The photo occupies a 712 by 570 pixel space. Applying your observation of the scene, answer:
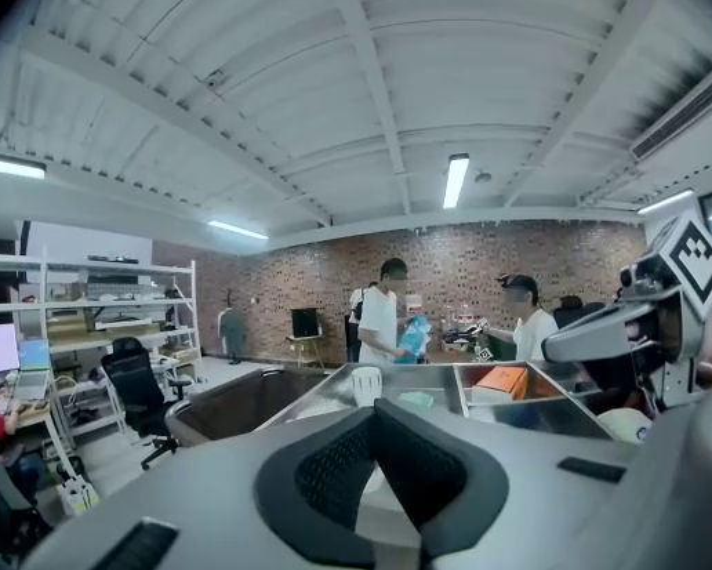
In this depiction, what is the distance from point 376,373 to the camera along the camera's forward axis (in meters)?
0.51

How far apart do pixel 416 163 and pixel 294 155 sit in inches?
56.60

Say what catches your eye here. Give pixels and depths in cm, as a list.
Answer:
- white mug (366, 384): 46.5 cm

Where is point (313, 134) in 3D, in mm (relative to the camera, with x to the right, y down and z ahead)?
(-429, -1481, 1812)

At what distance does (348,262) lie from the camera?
3757mm

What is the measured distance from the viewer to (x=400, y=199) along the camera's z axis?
10.861 ft

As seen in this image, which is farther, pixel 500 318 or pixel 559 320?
pixel 500 318

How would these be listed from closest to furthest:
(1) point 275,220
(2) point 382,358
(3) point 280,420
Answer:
(3) point 280,420
(2) point 382,358
(1) point 275,220

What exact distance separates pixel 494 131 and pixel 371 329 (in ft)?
7.55

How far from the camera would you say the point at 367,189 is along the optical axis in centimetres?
299.7

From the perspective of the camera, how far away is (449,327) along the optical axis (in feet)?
10.08

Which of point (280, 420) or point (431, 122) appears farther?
point (431, 122)

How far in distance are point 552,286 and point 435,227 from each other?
2.28 meters

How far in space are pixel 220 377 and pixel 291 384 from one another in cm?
368.5

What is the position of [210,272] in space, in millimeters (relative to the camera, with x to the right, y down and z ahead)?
(-3780, -363, 4873)

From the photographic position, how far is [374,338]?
1.39m

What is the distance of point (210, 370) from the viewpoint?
3.57 meters

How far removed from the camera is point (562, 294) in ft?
8.45
